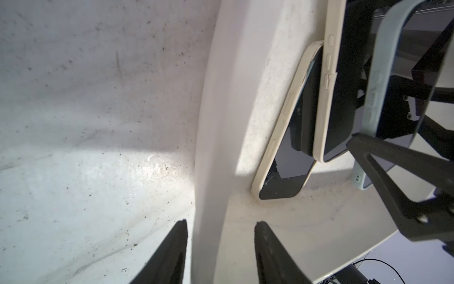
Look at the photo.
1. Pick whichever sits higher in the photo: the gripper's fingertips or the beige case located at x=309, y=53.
the beige case located at x=309, y=53
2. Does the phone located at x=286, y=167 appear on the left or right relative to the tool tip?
right
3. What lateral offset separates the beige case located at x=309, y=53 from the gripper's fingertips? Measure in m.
right by 0.073
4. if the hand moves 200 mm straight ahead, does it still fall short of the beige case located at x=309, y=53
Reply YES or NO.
NO
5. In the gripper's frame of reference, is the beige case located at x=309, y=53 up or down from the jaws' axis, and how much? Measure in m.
up by 0.088
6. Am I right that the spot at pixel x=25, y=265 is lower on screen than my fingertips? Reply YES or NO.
YES
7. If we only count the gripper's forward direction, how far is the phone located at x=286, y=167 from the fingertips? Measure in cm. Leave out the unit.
8.6
